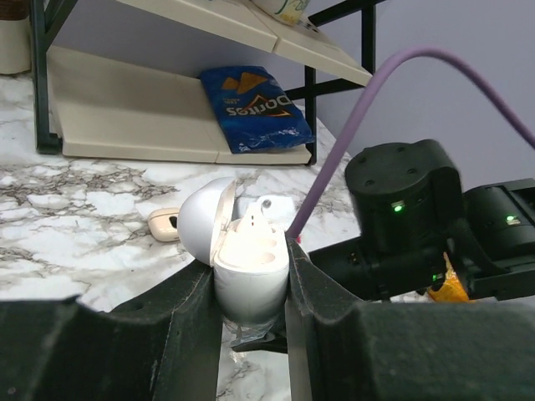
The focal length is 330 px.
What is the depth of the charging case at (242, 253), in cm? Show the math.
Physical size ≈ 4.8 cm
Opposite edges: (203, 186), (277, 313)
Apparent size = √((277 - 203)² + (313 - 186)²) = 147 px
Distance from the camera = focal length · physical size / apparent size = 330 · 4.8 / 147 = 10.8 cm
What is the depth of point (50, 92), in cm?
46.3
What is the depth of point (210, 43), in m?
0.683
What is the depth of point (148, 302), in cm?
7.8
